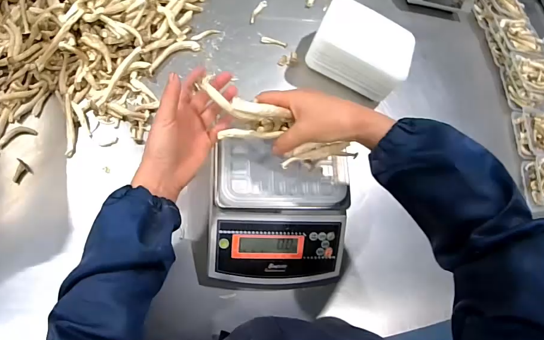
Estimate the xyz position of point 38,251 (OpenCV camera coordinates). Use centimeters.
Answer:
(-36.2, 12.8, 48.1)

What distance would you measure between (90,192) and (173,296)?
0.205m

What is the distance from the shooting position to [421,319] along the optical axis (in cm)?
55.6

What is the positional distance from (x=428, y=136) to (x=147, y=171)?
0.950 ft

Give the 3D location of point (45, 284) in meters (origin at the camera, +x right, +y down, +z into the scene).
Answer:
(-0.351, 0.181, 0.476)

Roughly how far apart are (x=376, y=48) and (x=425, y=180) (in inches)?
12.38

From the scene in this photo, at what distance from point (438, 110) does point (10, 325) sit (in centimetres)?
89.0

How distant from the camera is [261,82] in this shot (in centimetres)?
63.4

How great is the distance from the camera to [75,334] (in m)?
0.288

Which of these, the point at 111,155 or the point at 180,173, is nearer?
the point at 180,173

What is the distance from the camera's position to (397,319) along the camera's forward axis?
54.8 centimetres

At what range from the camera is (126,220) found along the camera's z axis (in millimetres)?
328

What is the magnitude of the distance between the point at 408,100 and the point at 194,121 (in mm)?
466

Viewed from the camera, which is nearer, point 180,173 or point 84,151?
point 180,173

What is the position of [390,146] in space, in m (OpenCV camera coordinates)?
(0.120, -0.023, 0.360)

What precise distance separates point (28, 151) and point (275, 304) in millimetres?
471

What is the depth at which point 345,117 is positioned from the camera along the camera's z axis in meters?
0.383

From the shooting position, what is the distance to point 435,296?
1.845ft

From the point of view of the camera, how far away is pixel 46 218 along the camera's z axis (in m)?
0.500

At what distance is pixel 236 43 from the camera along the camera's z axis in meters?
0.641
